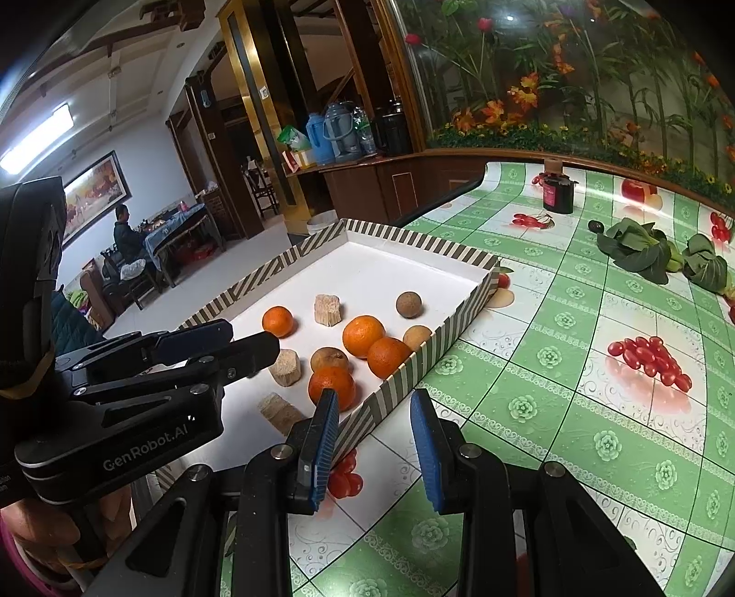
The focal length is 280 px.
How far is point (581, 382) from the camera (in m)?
0.162
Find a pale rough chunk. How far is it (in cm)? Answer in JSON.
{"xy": [327, 316], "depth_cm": 26.1}
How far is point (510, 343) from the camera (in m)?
0.210
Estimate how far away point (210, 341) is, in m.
0.161
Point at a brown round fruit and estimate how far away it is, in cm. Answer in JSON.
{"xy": [325, 357], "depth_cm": 20.6}
